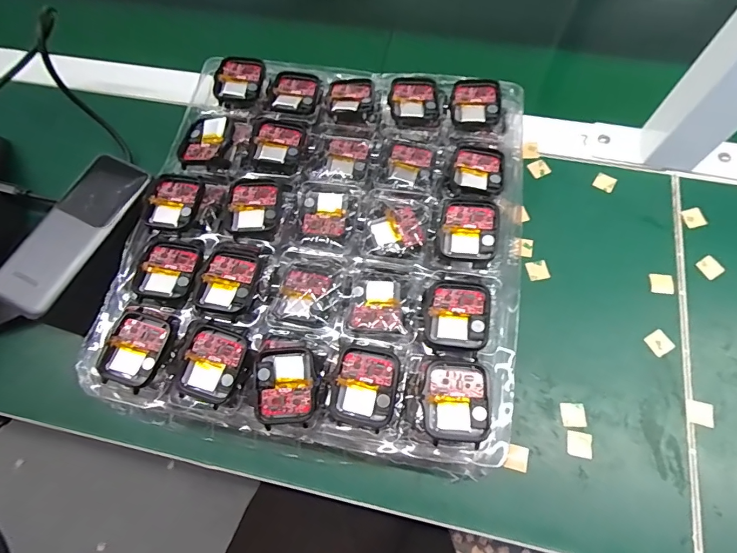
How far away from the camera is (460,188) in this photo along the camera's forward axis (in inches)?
11.15

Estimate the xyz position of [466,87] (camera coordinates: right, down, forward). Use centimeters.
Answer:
(7.6, -14.6, 31.7)

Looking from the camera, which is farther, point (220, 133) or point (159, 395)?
point (220, 133)

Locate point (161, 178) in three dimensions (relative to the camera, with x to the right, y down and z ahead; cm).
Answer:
(-14.8, -7.0, 29.4)

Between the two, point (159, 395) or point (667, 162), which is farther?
point (667, 162)

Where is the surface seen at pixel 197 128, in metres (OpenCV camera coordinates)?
(-0.131, -0.114, 0.314)

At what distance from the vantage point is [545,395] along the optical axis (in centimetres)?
28.7

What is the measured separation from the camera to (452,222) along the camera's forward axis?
0.897ft

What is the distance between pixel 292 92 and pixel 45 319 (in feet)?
0.804

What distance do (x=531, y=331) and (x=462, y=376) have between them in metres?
0.097

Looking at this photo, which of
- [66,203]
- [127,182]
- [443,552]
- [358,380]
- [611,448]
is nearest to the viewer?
[358,380]

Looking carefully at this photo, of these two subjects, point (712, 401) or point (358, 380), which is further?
point (712, 401)

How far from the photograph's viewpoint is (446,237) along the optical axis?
273mm

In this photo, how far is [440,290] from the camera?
25.7 centimetres

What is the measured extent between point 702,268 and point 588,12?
545mm

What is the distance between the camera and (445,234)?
0.895 feet

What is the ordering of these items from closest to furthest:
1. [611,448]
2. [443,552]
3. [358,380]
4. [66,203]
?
[358,380] < [611,448] < [66,203] < [443,552]

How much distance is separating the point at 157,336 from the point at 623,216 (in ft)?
1.176

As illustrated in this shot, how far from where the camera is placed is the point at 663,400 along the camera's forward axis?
0.282 m

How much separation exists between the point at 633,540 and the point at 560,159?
0.285m

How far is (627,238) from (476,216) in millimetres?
146

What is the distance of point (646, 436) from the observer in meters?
0.274

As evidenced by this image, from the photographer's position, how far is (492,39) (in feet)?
4.937
